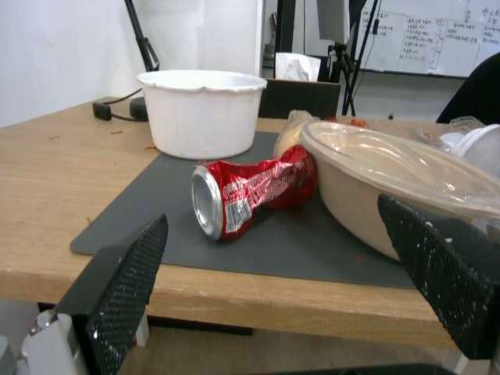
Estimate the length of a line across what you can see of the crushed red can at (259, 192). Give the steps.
True size: about 13.9 cm
Opposite edges: (192, 206), (316, 182)
Apparent size = sqrt((316 - 192)^2 + (206 - 182)^2) = 126 px
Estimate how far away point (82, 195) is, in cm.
31.9
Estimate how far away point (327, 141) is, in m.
0.326
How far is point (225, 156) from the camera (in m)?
0.430
